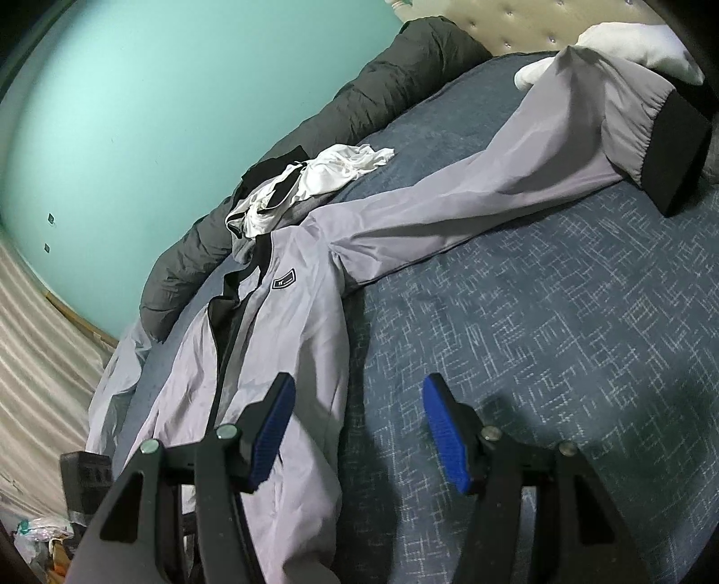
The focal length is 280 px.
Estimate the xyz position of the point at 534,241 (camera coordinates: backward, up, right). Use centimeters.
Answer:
(-16.9, 5.0, 12.9)

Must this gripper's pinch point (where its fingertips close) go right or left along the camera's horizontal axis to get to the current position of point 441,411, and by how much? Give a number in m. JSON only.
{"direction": "right", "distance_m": 0.028}

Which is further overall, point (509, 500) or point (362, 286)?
point (362, 286)

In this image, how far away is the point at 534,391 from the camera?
0.381 feet

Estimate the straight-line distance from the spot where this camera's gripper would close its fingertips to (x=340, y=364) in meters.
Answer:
0.092

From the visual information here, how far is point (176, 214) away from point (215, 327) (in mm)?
982

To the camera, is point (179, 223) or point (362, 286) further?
point (179, 223)

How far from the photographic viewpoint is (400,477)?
0.140 metres

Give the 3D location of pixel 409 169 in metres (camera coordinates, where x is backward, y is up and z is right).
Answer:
(-0.398, 0.222, 0.080)

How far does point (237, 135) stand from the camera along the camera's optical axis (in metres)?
0.900

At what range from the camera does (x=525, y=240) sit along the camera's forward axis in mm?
177

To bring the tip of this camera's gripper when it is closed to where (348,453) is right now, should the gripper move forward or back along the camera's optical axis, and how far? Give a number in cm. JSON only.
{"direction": "forward", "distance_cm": 4.9}

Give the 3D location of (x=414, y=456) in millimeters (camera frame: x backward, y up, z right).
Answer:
(-143, -87, 33)

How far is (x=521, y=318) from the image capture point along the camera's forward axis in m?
0.147

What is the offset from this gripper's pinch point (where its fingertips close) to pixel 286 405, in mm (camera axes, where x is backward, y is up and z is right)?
(27, -2, -30)

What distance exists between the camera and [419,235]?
24.4 centimetres

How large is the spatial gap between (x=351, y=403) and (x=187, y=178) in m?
1.261

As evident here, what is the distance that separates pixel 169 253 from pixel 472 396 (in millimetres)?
1196

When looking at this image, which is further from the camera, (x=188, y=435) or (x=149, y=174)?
(x=149, y=174)

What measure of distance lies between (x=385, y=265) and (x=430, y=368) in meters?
0.132

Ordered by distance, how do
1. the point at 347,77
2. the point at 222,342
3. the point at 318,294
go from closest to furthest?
the point at 318,294 → the point at 222,342 → the point at 347,77

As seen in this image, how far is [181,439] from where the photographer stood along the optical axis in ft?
1.119

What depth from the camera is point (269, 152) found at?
0.829 metres

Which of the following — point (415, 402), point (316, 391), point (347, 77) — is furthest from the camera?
point (347, 77)

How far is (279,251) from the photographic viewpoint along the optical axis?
0.476 metres

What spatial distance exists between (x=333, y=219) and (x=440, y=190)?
0.176 metres

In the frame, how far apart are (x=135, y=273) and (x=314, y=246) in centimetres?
144.4
